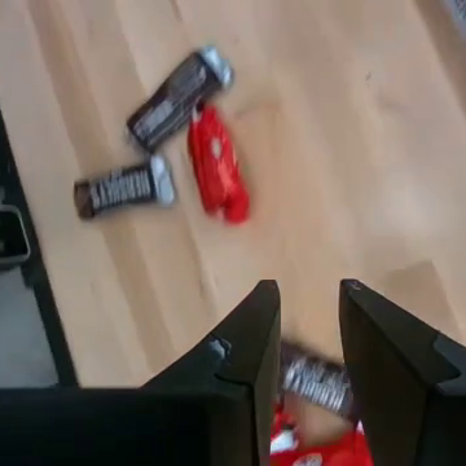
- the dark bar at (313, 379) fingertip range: 14.2 cm
